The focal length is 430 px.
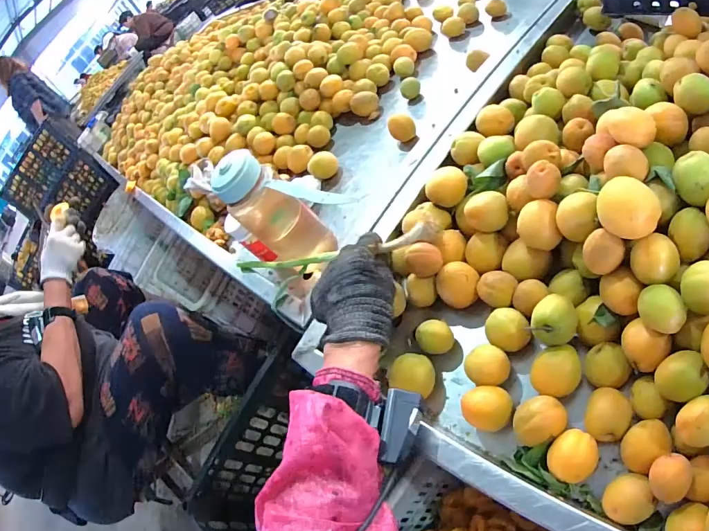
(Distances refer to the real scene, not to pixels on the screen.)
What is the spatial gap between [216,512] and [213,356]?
31.1 cm

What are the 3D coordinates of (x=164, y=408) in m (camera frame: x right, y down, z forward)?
(-0.400, 0.271, 0.770)

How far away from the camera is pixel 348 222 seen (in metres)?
0.637

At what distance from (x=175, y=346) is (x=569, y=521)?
69.3cm

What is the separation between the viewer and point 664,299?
26.9 cm

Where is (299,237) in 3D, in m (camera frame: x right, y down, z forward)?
(-0.080, -0.041, 0.616)

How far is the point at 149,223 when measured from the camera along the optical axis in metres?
1.571

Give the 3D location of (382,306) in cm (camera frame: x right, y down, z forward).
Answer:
(2.7, 3.9, 41.1)

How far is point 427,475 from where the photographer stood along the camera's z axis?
55.2 cm

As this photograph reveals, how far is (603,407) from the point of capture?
306mm

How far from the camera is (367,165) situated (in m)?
0.697

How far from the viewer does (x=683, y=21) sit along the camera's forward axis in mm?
377

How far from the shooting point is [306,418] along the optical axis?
317 mm

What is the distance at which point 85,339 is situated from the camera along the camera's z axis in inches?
31.00

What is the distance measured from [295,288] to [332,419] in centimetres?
31.1

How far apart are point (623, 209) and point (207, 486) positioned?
2.728ft
